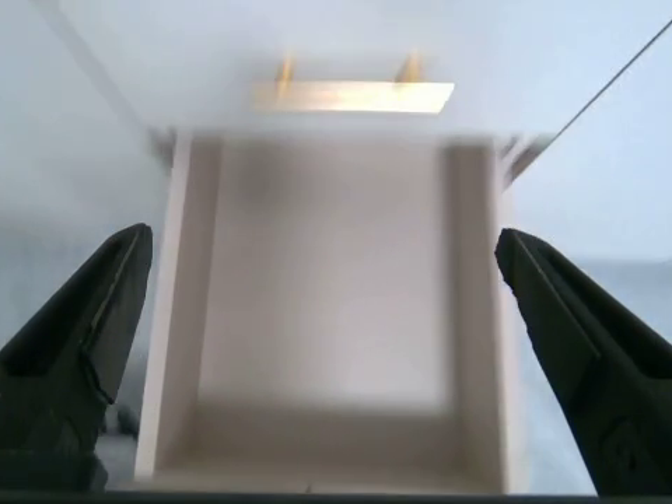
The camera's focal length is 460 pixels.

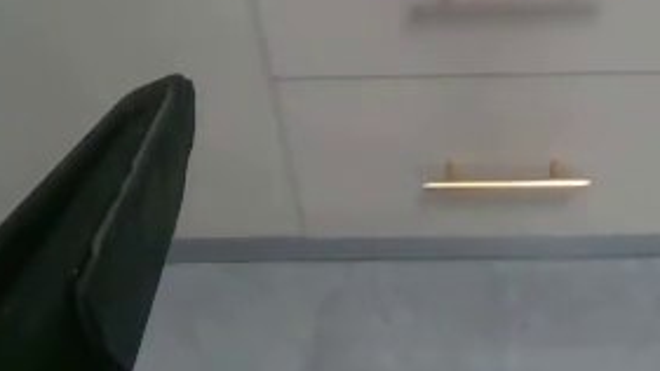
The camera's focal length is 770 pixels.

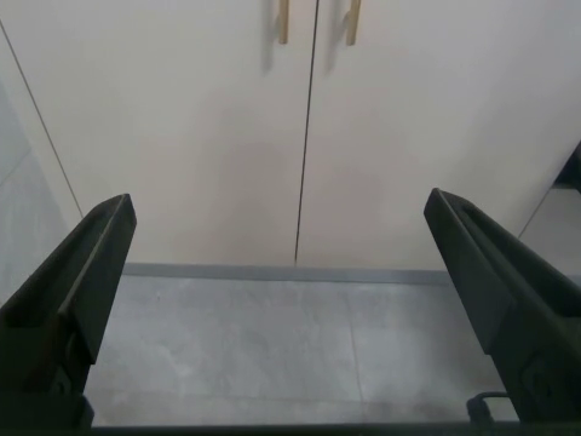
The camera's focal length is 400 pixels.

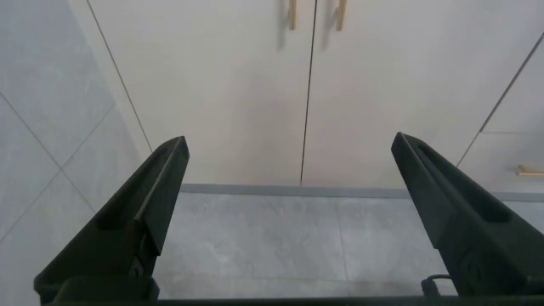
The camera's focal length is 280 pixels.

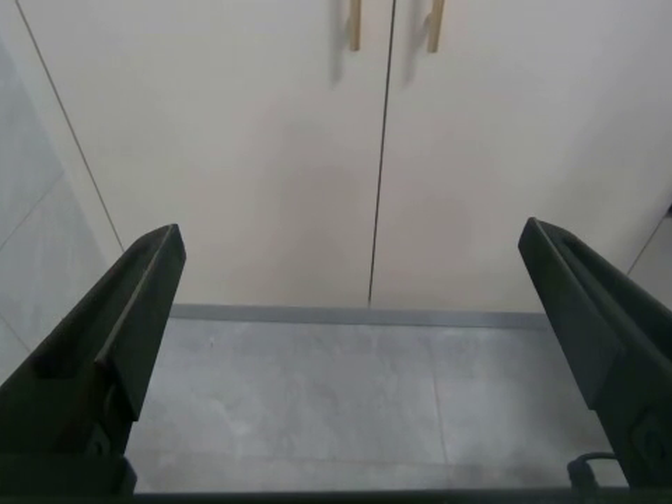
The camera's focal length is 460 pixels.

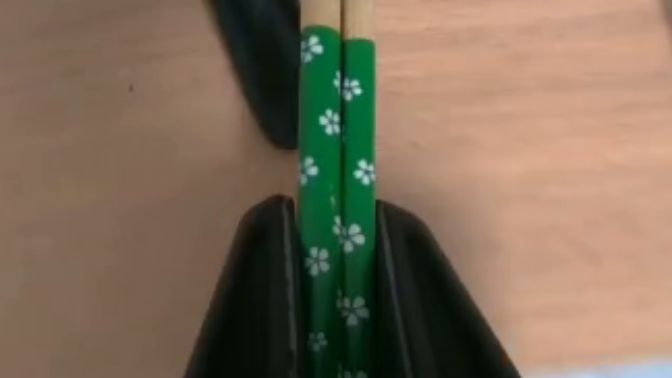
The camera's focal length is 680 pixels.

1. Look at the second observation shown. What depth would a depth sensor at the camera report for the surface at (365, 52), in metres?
0.639
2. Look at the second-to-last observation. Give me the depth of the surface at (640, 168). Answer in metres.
0.582
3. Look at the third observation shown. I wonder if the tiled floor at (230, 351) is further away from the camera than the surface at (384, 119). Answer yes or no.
yes
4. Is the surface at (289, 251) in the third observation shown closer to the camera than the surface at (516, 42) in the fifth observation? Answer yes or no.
no
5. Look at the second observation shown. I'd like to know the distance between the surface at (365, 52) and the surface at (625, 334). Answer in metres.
0.398
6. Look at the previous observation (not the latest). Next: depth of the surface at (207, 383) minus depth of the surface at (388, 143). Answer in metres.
0.233
